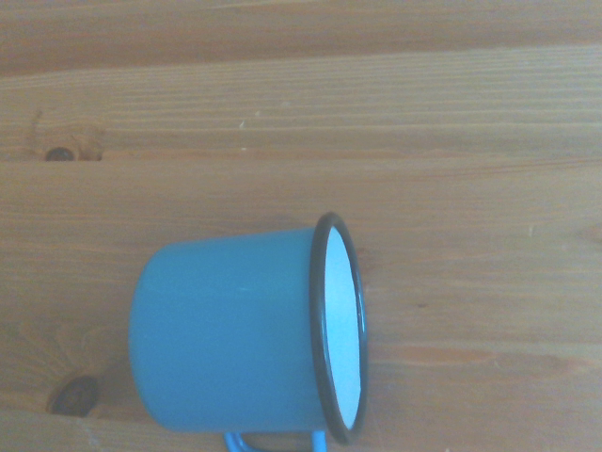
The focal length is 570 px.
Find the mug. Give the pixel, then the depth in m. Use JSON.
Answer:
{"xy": [235, 334], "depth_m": 0.206}

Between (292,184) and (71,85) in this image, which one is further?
(71,85)

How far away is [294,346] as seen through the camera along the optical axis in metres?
0.20

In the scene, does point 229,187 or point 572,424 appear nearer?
point 572,424

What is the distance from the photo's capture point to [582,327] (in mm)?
256

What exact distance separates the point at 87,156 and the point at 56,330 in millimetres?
98

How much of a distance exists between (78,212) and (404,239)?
0.18m

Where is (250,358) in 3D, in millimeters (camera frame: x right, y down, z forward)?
(-18, 47, 204)

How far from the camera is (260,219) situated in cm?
29.7

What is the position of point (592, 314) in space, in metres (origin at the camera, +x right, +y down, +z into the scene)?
(0.130, 0.039, 0.257)

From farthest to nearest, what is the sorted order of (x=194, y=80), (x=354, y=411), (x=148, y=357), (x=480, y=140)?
(x=194, y=80), (x=480, y=140), (x=354, y=411), (x=148, y=357)

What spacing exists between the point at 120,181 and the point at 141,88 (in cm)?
5.7

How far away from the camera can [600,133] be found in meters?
0.28

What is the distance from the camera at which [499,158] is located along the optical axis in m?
0.28

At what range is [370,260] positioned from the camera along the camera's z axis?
0.921 feet

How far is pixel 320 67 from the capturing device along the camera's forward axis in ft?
1.02

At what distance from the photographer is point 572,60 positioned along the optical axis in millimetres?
287

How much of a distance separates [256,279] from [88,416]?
0.14m
